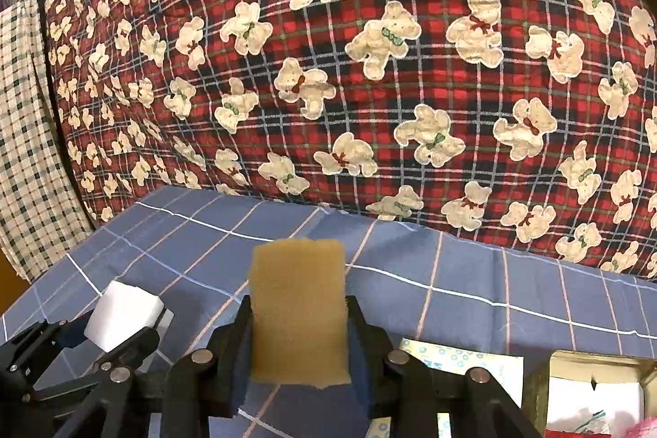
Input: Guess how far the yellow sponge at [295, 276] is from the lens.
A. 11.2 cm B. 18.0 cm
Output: A.
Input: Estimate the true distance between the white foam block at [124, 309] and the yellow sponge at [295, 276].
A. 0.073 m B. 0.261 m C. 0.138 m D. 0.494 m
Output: C.
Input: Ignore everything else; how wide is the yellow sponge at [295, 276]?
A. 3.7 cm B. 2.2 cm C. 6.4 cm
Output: A.
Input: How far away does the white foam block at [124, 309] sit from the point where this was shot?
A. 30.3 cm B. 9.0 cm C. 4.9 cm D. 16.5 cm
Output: D.
